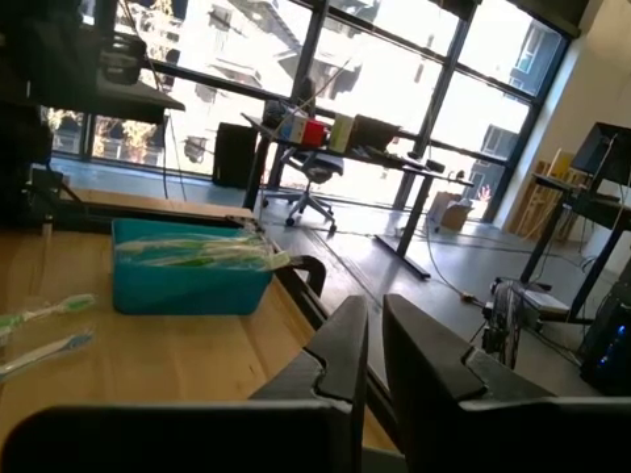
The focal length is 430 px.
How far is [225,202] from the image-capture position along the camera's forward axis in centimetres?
329.2

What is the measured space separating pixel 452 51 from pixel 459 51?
69 millimetres

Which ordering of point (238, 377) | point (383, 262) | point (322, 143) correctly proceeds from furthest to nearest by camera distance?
point (383, 262) → point (322, 143) → point (238, 377)

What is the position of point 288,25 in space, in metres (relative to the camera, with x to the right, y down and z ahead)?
(-0.216, -1.723, 3.487)

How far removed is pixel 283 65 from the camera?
11.766 feet

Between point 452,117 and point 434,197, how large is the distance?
0.853m

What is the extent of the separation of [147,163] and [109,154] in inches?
11.13

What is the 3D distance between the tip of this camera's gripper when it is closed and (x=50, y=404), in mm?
354

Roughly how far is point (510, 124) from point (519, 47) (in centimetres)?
78.7

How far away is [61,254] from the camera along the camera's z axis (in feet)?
1.841

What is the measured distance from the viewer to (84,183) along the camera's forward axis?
9.644 ft

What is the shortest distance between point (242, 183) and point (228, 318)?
3161mm

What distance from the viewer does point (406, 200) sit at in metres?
4.455

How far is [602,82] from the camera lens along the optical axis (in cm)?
436.9

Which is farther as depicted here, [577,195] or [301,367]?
[577,195]

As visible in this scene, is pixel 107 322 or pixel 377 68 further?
pixel 377 68

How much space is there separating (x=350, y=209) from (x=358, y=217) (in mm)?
181

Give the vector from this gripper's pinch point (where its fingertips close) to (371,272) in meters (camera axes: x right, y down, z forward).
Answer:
(0.386, 0.239, 2.927)

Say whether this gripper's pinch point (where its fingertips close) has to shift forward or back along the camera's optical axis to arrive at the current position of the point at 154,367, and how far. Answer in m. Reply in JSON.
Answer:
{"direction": "forward", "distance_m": 0.314}

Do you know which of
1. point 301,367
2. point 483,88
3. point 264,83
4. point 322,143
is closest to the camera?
point 301,367

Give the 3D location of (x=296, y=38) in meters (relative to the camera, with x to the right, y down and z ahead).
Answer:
(-0.154, -1.643, 3.544)

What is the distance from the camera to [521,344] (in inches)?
102.27

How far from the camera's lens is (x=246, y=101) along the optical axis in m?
3.584

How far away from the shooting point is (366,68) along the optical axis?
3868 mm

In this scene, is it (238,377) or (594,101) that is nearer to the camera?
(238,377)

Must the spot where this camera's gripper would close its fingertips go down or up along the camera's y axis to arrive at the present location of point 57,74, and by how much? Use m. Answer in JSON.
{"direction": "up", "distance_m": 0.171}

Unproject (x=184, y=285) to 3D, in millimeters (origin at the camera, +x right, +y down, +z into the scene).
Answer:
(-145, 55, 483)
